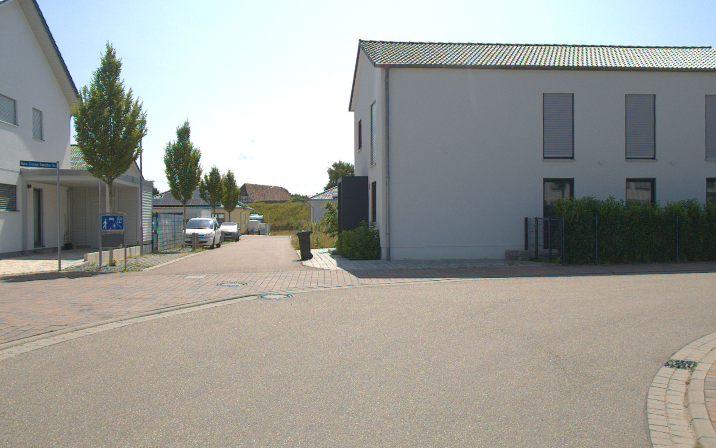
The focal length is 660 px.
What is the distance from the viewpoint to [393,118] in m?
21.4

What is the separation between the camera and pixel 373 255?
21906 mm

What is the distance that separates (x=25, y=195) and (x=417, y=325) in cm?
1950

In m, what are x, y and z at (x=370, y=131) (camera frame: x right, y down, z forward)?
(0.45, -3.26, 24.48)

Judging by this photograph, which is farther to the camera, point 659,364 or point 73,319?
point 73,319

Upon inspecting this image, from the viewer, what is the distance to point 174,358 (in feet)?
24.0

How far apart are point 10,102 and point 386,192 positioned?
1388 centimetres

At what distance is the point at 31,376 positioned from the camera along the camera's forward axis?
6.38 metres

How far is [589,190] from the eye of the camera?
2215 cm

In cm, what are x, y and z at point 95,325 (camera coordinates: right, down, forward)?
(-372, 137, 940)

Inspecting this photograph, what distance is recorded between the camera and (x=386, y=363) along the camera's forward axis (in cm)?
717

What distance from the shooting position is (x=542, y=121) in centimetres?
2196

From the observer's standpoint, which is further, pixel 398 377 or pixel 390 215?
pixel 390 215

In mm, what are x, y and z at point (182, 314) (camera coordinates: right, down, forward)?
(-2858, 1404, 10804)

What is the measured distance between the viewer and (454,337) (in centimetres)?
888

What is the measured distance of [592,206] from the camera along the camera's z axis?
19.2 meters

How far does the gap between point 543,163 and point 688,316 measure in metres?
11.8

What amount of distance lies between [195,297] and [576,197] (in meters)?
14.0

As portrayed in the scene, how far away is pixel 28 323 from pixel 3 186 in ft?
50.7

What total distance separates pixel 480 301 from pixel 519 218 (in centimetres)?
1012

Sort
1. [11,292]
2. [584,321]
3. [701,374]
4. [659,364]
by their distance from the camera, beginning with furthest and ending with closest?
[11,292] > [584,321] > [659,364] > [701,374]

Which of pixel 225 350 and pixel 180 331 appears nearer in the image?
pixel 225 350

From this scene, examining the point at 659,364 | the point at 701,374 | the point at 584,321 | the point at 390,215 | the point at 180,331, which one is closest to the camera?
the point at 701,374
